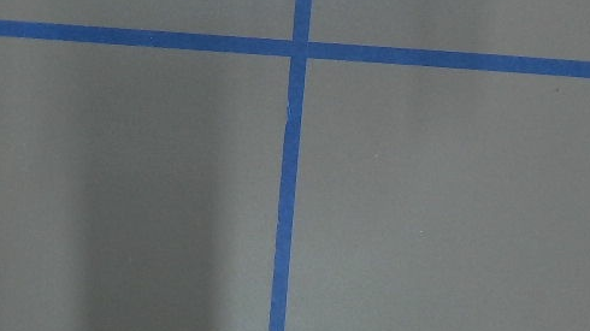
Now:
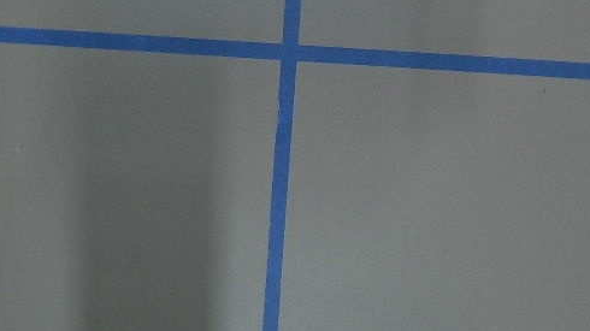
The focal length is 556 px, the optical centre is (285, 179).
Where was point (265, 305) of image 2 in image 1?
[272, 303]
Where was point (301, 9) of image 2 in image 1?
[311, 5]
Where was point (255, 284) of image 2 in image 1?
[263, 282]
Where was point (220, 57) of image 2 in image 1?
[229, 53]
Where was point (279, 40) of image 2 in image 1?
[289, 36]
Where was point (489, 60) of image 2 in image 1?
[500, 59]
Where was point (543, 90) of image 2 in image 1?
[554, 90]
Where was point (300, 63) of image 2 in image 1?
[310, 60]
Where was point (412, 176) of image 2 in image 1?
[421, 175]
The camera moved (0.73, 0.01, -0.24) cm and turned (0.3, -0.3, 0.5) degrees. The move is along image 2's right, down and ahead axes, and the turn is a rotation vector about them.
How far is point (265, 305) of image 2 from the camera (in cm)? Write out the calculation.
Same point in image 1: (272, 303)
Lens distortion: small
Corrected for the turn = (272, 303) rotated by (-0.3, 0.3, -0.5) degrees = (276, 306)
Disparity in x = 276 - 265 = 11 px
Pixels from centre = 276 - 285 = -9 px
Depth = (focal length * move right - pixels from centre * move ahead) / disparity = (556 * 0.73 - (-9) * (-0.24)) / 11 = (405.88 - 2.16) / 11 = 403.72 / 11 = 36.7 cm
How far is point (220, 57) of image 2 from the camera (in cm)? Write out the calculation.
Same point in image 1: (229, 53)
Lens distortion: small
Corrected for the turn = (229, 53) rotated by (-0.3, 0.3, -0.5) degrees = (231, 57)
Disparity in x = 231 - 220 = 11 px
Pixels from centre = 231 - 285 = -54 px
Depth = (focal length * move right - pixels from centre * move ahead) / disparity = (556 * 0.73 - (-54) * (-0.24)) / 11 = (405.88 - 12.96) / 11 = 392.92 / 11 = 35.7 cm
